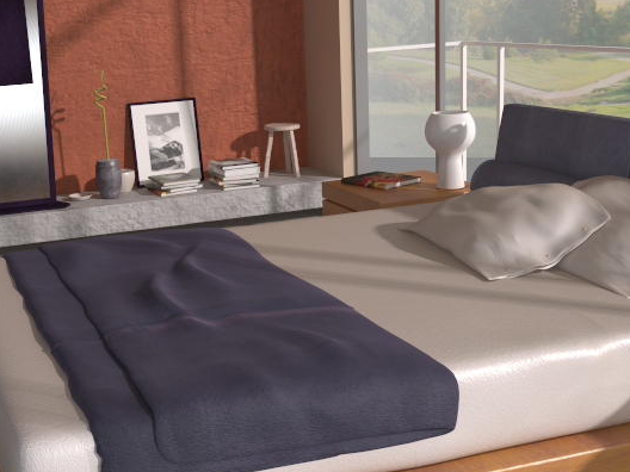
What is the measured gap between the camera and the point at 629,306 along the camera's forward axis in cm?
303

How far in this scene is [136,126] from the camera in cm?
688

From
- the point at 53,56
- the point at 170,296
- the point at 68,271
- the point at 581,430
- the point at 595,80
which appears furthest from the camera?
the point at 595,80

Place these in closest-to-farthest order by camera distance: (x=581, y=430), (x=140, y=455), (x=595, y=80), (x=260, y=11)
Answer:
(x=140, y=455), (x=581, y=430), (x=260, y=11), (x=595, y=80)

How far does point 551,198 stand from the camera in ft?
11.6

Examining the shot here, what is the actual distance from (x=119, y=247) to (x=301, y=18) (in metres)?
3.75

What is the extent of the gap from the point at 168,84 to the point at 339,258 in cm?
359

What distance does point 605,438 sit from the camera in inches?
111

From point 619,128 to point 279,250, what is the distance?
1285mm

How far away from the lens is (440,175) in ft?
15.9

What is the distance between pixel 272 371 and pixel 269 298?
643 millimetres

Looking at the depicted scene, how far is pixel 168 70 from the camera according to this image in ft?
22.8

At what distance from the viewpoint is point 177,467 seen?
7.66 feet

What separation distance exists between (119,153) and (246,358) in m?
4.52

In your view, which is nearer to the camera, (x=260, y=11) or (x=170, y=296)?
(x=170, y=296)

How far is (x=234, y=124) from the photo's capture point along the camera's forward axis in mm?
7190

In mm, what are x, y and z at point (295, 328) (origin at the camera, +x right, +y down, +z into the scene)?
(-53, 248, 2839)

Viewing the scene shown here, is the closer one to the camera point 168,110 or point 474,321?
point 474,321

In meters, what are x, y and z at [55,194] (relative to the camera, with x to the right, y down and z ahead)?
(-1.58, -0.25, 6.34)

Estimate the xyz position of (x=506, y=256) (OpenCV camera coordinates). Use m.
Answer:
(0.60, 0.07, 3.45)

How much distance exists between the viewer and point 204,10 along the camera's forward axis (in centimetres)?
695

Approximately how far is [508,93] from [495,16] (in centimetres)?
165
